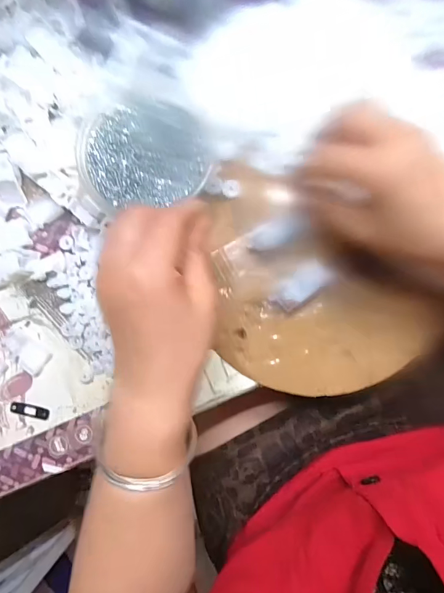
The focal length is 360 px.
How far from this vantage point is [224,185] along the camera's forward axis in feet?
1.069

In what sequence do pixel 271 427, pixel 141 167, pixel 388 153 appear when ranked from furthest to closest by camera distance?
1. pixel 271 427
2. pixel 141 167
3. pixel 388 153

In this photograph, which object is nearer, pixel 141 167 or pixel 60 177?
pixel 141 167

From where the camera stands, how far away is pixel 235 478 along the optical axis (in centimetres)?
39.2

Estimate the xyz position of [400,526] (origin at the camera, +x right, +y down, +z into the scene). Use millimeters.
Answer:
(96, 124, 195)

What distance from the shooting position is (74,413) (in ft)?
1.074

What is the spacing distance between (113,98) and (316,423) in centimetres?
36.2

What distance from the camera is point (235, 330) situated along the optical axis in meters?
0.319

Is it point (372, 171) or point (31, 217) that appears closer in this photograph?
point (372, 171)

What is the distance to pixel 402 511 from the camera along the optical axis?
20.3 centimetres

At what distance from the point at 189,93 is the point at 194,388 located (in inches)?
9.38

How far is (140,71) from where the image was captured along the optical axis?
297mm

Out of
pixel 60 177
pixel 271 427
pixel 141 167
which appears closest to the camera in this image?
pixel 141 167

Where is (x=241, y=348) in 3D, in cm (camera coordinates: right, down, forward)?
(1.7, 4.6, 31.8)

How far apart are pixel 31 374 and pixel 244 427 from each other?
0.225 meters

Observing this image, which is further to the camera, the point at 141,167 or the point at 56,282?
the point at 56,282

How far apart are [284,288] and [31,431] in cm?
26.0

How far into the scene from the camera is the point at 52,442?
12.82 inches

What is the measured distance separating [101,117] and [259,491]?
15.39 inches

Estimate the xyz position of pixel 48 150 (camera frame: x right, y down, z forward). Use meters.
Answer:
(-0.155, -0.131, 0.327)

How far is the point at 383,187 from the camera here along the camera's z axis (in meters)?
0.219

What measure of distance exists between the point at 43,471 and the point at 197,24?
0.409 metres

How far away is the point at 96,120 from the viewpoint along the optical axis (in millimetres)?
293
